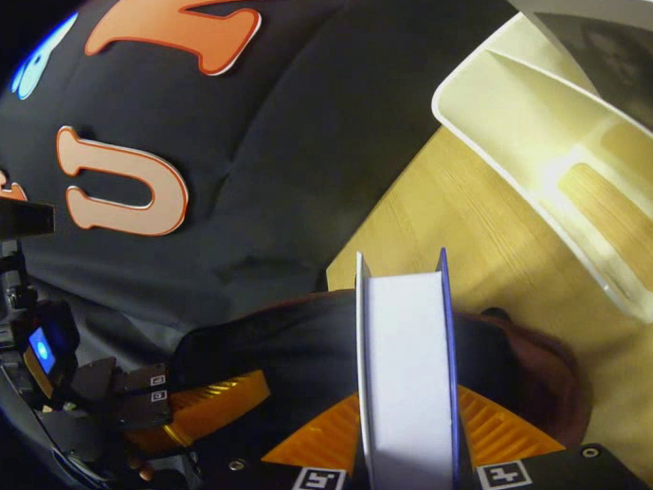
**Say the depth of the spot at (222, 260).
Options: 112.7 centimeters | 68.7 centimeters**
68.7 centimeters

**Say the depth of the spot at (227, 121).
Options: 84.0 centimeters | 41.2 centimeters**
41.2 centimeters

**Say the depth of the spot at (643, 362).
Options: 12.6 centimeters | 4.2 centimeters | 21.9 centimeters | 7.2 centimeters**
12.6 centimeters

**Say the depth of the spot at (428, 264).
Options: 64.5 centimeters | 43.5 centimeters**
43.5 centimeters

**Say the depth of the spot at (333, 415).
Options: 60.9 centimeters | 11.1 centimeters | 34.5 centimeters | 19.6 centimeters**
11.1 centimeters

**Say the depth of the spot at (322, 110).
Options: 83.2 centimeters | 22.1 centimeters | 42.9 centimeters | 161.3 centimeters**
42.9 centimeters

